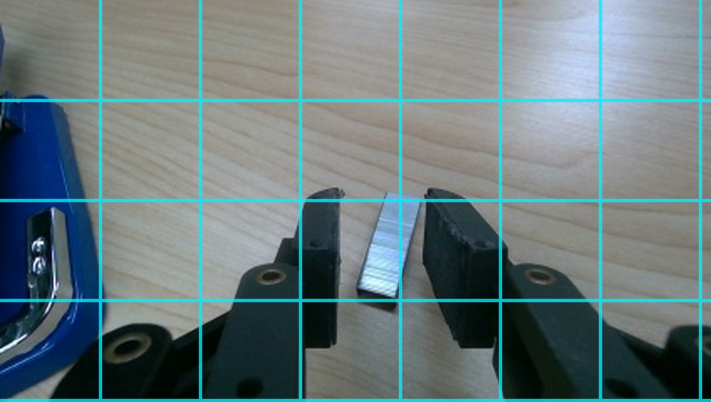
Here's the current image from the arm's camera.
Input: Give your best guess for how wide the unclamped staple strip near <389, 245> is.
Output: 1.2 centimetres
